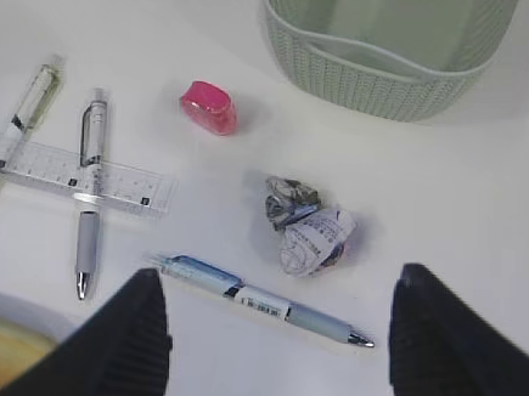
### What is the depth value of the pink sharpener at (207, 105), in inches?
Around 15.4 inches

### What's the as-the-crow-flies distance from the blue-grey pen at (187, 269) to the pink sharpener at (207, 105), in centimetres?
Around 10.7 centimetres

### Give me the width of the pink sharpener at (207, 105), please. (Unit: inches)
Around 1.5 inches

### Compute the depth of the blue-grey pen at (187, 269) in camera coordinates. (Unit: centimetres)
Around 37.5 centimetres

